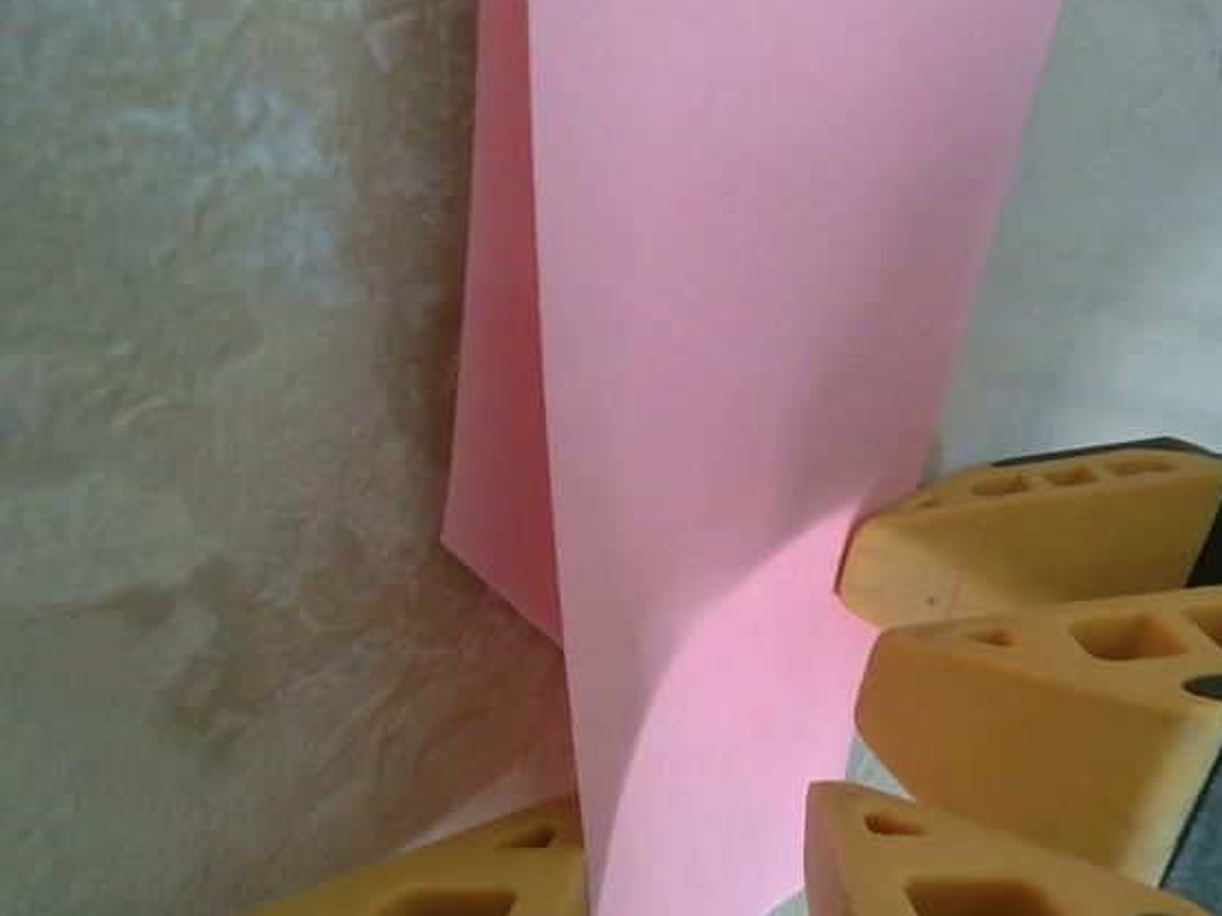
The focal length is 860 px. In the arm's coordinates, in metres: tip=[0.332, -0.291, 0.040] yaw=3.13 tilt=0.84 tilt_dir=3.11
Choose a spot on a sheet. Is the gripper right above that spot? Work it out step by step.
Sheet: pixel (749, 382)
Where the gripper would land: (581, 734)
Error right in the picture ~ 0.030 m
Error up in the picture ~ 0.039 m
Picture right, in the arm's axes = (cos(yaw), sin(yaw)) = (cos(3.13), sin(3.13)) = (-1.000, 0.012)
Picture up, in the arm's axes = (-sin(yaw), cos(yaw)) = (-0.012, -1.000)
Move = error right * picture right + error up * picture up = 0.030 * (-1.000, 0.012) + 0.039 * (-0.012, -1.000) = (-0.030, -0.039) m
New position = tip + move = (0.332, -0.291) + (-0.030, -0.039) = (0.302, -0.330) m
Length of the move = sqrt((-0.030)**2 + (-0.039)**2) = 0.049 m
Lined up (within 0.02 m)? 0.049 >= 0.02, so no
